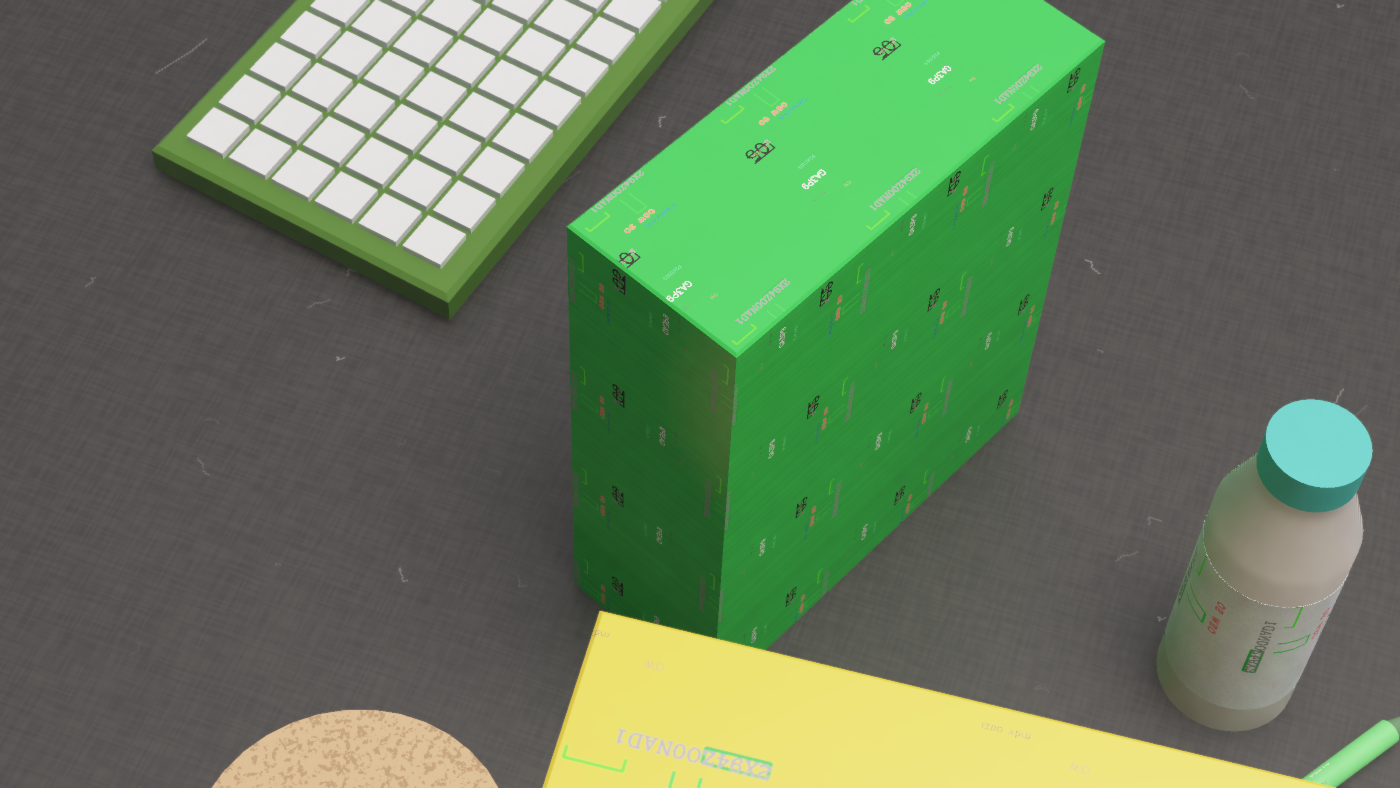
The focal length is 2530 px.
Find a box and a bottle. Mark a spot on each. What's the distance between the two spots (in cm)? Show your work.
Box: at (816, 307), depth ≈ 67.8 cm
Bottle: at (1267, 569), depth ≈ 73.5 cm
Gap in the image plane ≈ 15.3 cm
Depth gap = 73.5 - 67.8 = 5.7 cm
Total distance = √(gap in the image plane² + depth gap²) = √(15.3² + 5.7²) = 16.3 cm
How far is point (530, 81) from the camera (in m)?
0.939
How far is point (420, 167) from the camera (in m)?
0.914
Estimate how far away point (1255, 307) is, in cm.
91.0
